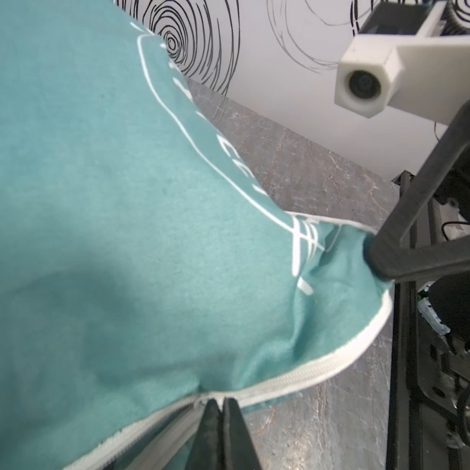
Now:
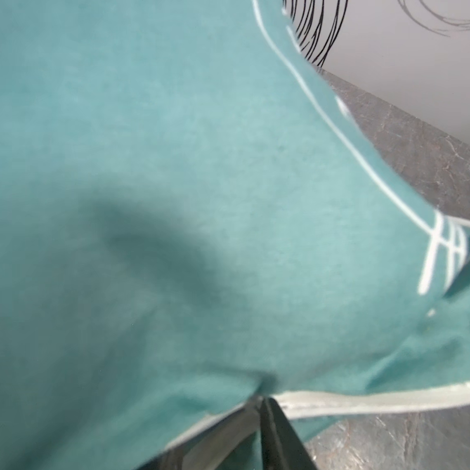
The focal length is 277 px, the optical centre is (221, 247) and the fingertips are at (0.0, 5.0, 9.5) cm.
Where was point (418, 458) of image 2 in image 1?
[329, 415]
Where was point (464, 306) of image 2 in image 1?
[329, 281]
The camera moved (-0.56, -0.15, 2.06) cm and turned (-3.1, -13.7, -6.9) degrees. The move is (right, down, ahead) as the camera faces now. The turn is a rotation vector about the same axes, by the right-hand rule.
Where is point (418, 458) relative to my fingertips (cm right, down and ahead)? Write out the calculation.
Match in image 1: (329, 415)
Lens distortion: small
With the camera's turn undone = (329, 415) rotated by (3.1, 13.7, 6.9) degrees = (386, 431)
Shift in x = 386 - 418 = -32 px
Pixels from centre = 386 - 221 = 165 px
Depth = (focal length × move right - pixels from centre × move ahead) / shift = (277 × (-0.56) - 165 × 2.06) / (-32) = (-155.12 - 339.9) / (-32) = -495.02 / (-32) = 15.5 cm
Right of the camera ≈ 11.1 cm
Down from the camera ≈ 11.1 cm
Offset = (right, down, depth) - fingertips = (11.1, 11.1, 15.5) - (0.0, 5.0, 9.5) = (11.1, 6.1, 6.0) cm
Would the fingertips close on that exact spot? no
